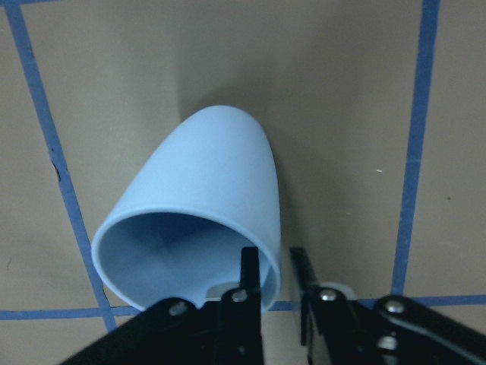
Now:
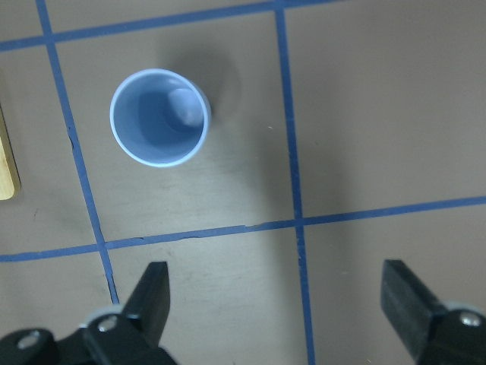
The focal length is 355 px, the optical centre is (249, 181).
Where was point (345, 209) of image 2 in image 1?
[469, 290]
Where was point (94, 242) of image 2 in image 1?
[95, 305]
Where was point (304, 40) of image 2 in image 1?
[470, 27]
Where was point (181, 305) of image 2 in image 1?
out of view
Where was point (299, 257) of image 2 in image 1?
hidden
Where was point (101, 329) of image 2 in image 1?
on the gripper
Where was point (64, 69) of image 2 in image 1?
[40, 54]
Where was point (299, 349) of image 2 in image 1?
out of view
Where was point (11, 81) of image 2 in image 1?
out of view
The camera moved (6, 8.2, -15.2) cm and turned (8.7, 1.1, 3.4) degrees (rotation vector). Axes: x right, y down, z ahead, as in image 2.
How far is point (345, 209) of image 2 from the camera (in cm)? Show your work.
In image 1: (469, 290)
Lens distortion: small
Corrected for the turn = (469, 290) rotated by (-8.7, -1.1, -3.4) degrees = (480, 336)
Parallax in x = 480 - 345 = 135 px
Pixels from centre = 480 - 249 = 231 px
Depth = (focal length * move right - pixels from centre * move ahead) / parallax = (355 * 6 - 231 * (-15.2)) / 135 = (2130 - (-3511.2)) / 135 = 5641.2 / 135 = 41.8 cm
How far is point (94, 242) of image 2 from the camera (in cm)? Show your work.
In image 1: (95, 305)
Lens distortion: small
Corrected for the turn = (95, 305) rotated by (-8.7, -1.1, -3.4) degrees = (85, 381)
Parallax in y = 381 - 242 = 139 px
Pixels from centre = 381 - 181 = 200 px
Depth = (focal length * move down - pixels from centre * move ahead) / parallax = (355 * 8.2 - 200 * (-15.2)) / 139 = (2911 - (-3040)) / 139 = 5951 / 139 = 42.8 cm
